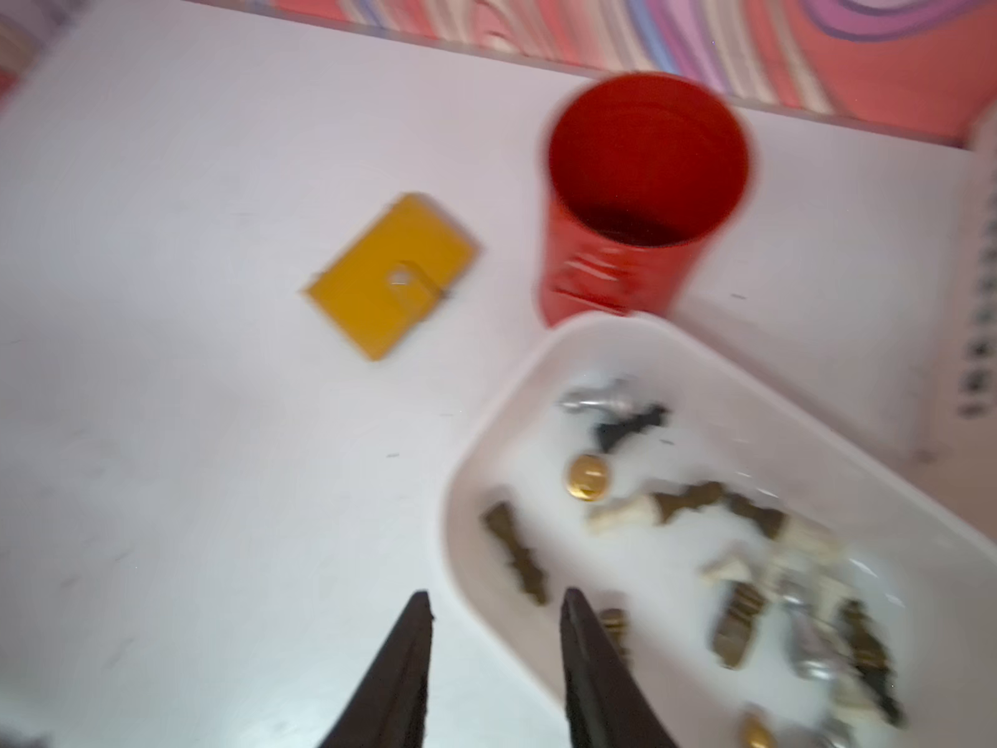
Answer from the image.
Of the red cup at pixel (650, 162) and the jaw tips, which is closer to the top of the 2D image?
The red cup at pixel (650, 162).
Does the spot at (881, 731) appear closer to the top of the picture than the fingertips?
No.
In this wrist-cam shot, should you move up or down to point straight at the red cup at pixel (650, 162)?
Up.
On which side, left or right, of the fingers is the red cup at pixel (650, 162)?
Right.
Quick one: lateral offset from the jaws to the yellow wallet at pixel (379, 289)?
8.7 cm left.
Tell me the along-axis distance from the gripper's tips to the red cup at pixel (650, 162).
19.2 cm.
